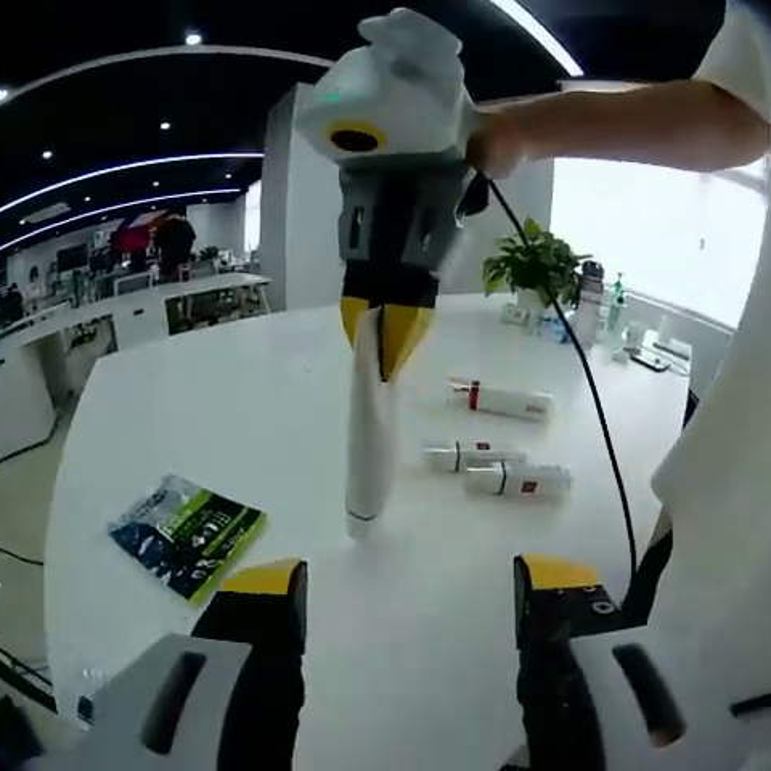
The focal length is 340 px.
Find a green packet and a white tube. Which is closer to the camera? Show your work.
Green packet: pixel (183, 534), depth ≈ 25.5 cm
White tube: pixel (368, 458), depth ≈ 21.7 cm
Depths: 21.7 < 25.5
Closer to the camera: white tube
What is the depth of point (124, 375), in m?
0.587
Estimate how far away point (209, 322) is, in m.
2.941
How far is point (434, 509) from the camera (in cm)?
32.3
